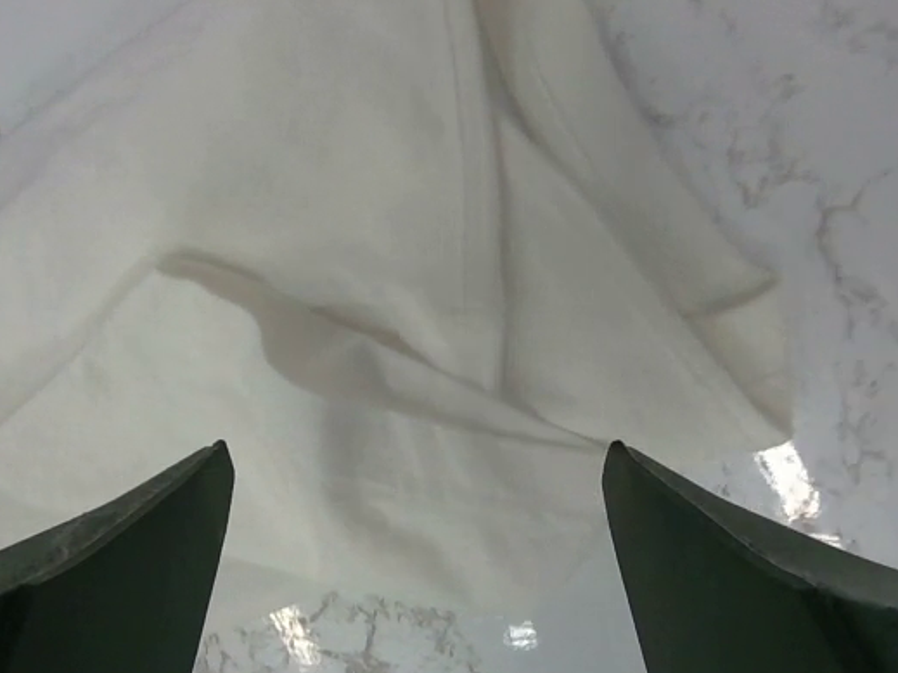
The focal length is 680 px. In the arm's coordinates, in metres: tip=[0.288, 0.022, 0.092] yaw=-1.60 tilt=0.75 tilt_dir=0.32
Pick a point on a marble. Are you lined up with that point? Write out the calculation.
Marble: at (805, 82)
Going straight down, the gripper lands at: (492, 390)
Gap right in the image: about 0.086 m
Gap up in the image: about 0.092 m
Image right, in the arm's axes = (cos(yaw), sin(yaw)) = (cos(-1.60), sin(-1.60)) = (-0.029, -1.000)
Image up, in the arm's axes = (-sin(yaw), cos(yaw)) = (1.000, -0.029)
Move = gap right * image right + gap up * image up = 0.086 * (-0.029, -1.000) + 0.092 * (1.000, -0.029) = (0.090, -0.089) m
Goal = tip + move = (0.288, 0.022) + (0.090, -0.089) = (0.378, -0.067) m
Length of the move = sqrt(0.090^2 + (-0.089)^2) = 0.127 m
Lined up (within 0.02 m)? 0.127 >= 0.02, so no
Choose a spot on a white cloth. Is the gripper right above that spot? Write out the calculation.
White cloth: at (279, 237)
Going straight down, the gripper lands at: (492, 390)
Gap right in the image: about -0.076 m
Gap up in the image: about 0.051 m
Image right, in the arm's axes = (cos(yaw), sin(yaw)) = (cos(-1.60), sin(-1.60)) = (-0.029, -1.000)
Image up, in the arm's axes = (-sin(yaw), cos(yaw)) = (1.000, -0.029)
Move = gap right * image right + gap up * image up = -0.076 * (-0.029, -1.000) + 0.051 * (1.000, -0.029) = (0.053, 0.075) m
Goal = tip + move = (0.288, 0.022) + (0.053, 0.075) = (0.341, 0.097) m
Length of the move = sqrt(0.053^2 + 0.075^2) = 0.092 m
Lined up (within 0.02 m)? 0.092 >= 0.02, so no
